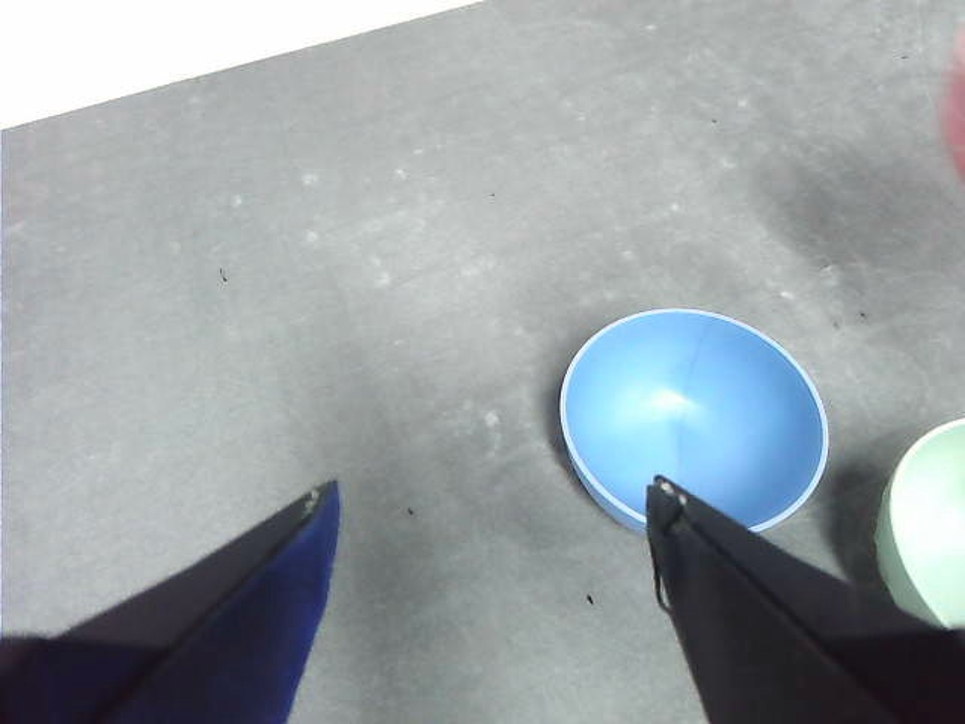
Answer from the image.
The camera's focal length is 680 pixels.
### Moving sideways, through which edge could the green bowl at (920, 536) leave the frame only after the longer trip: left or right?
Left

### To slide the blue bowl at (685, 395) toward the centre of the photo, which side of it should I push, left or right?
Right

